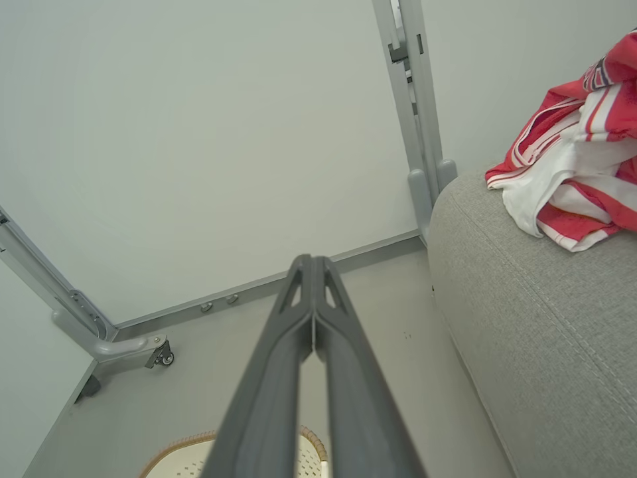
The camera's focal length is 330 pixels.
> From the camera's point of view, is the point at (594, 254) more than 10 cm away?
Yes
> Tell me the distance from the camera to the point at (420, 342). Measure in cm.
Approx. 63.3 cm
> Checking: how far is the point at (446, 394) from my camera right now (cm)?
Approx. 53.9 cm
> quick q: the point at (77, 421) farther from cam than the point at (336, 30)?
Yes
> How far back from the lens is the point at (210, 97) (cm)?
Approx. 62.4 cm
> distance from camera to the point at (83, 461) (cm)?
Approx. 65.4 cm
